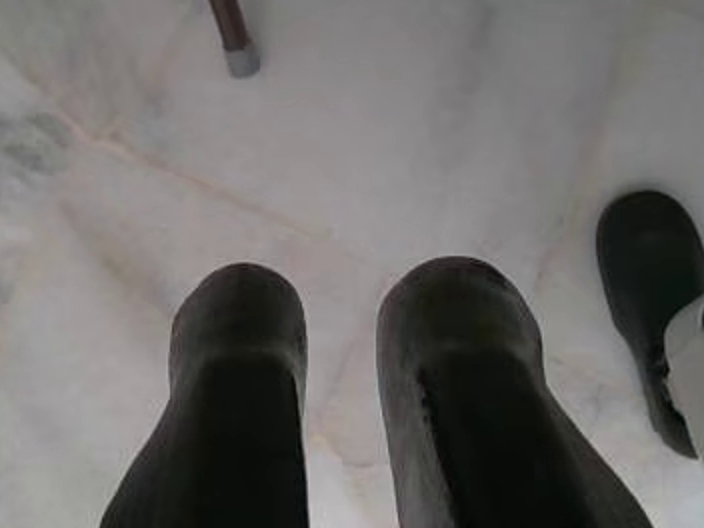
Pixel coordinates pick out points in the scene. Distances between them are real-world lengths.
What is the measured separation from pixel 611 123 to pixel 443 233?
0.462 ft

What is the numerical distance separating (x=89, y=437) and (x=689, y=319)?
19.75 inches

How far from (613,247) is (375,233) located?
0.559 ft

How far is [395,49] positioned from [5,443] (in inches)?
19.01

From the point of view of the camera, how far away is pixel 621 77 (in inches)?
23.30

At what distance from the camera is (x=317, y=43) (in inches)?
24.55

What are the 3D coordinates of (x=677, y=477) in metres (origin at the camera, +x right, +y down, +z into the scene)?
(0.235, 0.155, 0.612)

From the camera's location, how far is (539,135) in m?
0.605

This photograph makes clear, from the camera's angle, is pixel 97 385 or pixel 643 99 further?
pixel 97 385

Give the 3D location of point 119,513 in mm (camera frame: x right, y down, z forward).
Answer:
(-23, 24, 78)

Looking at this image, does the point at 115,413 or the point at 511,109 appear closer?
the point at 511,109

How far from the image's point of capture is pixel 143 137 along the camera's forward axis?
2.148 feet

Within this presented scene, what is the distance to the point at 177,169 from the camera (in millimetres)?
652

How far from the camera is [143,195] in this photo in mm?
660

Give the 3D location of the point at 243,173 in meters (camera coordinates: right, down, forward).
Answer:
(-0.087, -0.072, 0.643)

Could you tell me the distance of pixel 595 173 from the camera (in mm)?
601

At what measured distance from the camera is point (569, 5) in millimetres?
593

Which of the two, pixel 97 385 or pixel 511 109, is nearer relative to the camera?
pixel 511 109

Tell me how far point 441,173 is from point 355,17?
13.4 cm

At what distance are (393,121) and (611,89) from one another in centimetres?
15.5

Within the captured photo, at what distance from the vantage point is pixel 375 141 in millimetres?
624
